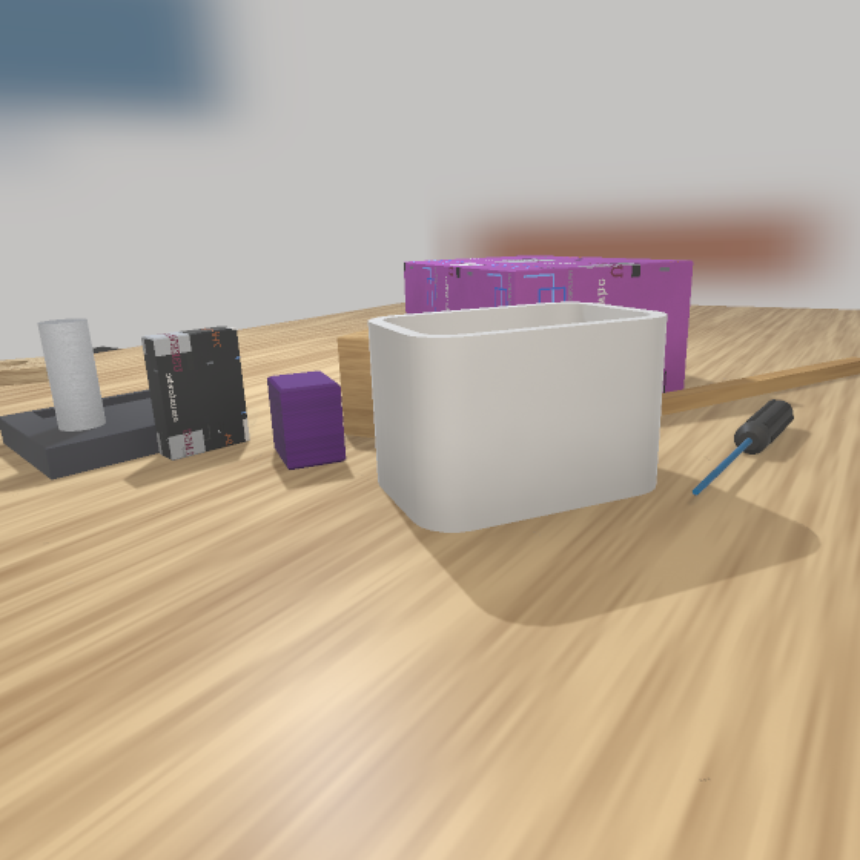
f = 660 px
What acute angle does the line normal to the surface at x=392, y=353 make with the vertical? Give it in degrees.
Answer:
~90 deg
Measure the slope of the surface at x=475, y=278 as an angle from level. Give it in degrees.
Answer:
~90 deg
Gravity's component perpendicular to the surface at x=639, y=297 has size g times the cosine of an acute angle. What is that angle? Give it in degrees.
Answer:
~90 deg
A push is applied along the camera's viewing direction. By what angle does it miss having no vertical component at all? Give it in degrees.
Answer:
~16 deg
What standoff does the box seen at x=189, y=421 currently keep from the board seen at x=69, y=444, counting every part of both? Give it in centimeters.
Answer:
~0.4 cm
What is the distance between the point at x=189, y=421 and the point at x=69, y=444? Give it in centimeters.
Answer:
~5.8 cm
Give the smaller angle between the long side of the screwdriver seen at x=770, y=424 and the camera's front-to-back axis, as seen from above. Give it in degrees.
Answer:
~39 deg
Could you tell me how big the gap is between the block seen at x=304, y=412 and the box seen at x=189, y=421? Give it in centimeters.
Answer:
~2.7 cm
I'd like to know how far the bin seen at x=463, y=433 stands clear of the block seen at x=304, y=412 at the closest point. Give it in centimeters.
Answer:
~2.9 cm
